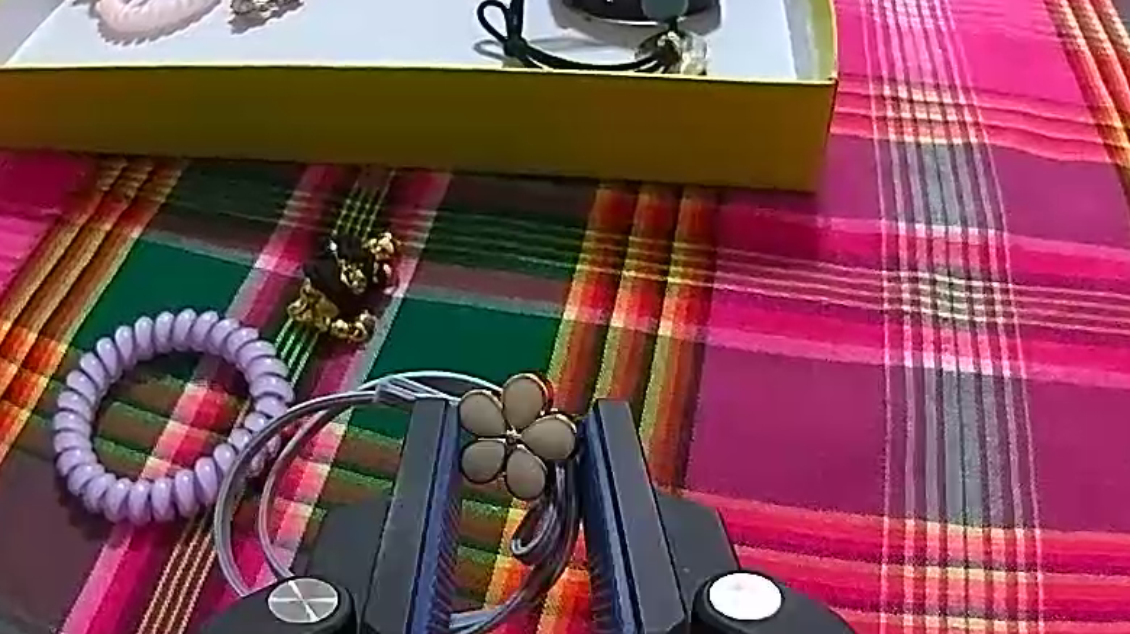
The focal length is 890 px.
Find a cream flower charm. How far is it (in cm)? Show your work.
Location: (522, 437)
Edge pixels: (516, 377), (520, 500)
Apparent size = √((520 - 516)² + (500 - 377)²) = 123 px
Physical size ≈ 1.6 cm
Depth = focal length × physical size / apparent size = 890 × 1.6 / 123 = 11.6 cm
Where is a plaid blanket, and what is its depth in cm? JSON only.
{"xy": [1038, 379], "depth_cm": 16.6}
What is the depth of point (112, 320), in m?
0.200
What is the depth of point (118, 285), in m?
0.208
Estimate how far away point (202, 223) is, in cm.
22.1
